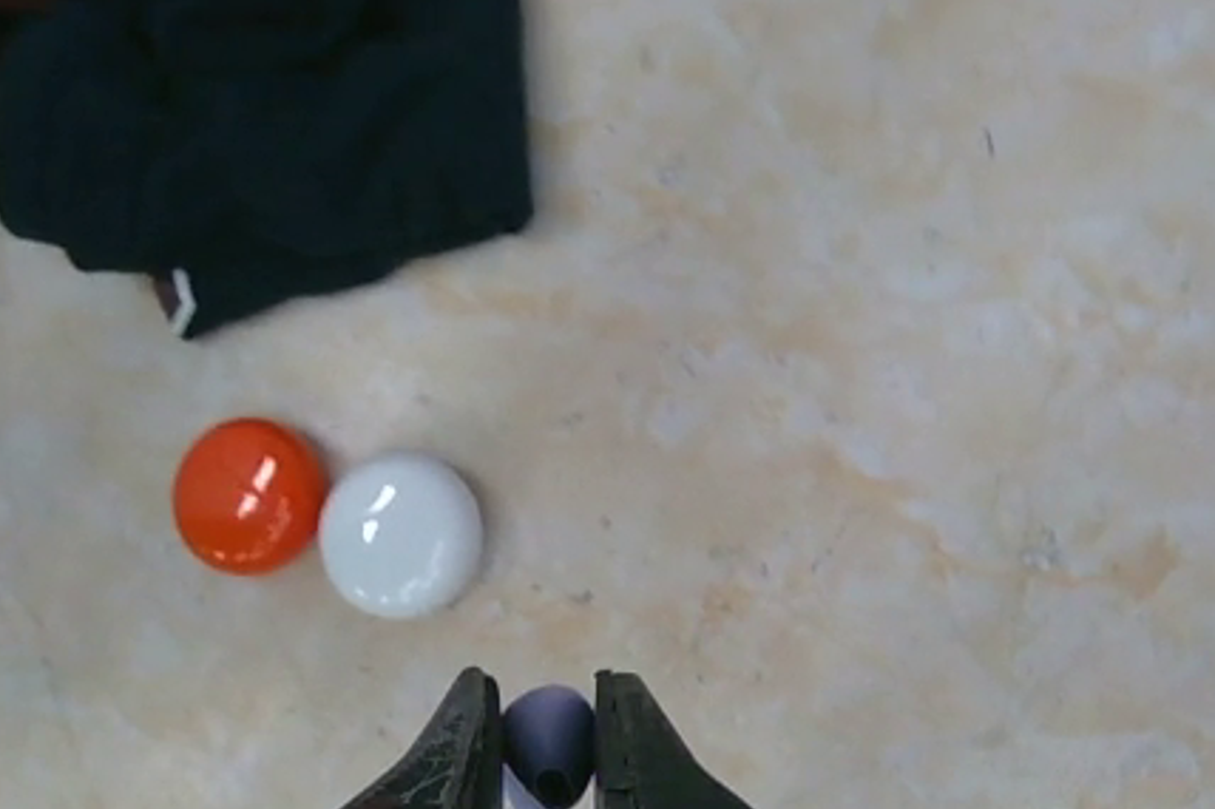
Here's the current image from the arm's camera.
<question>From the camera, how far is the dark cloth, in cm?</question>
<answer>32.3cm.</answer>
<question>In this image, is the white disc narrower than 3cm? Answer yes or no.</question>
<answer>No.</answer>
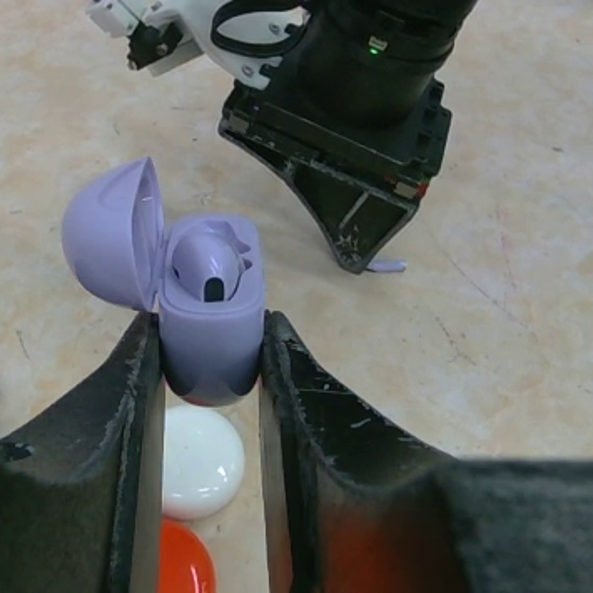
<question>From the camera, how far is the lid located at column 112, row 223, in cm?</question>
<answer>11.7cm.</answer>
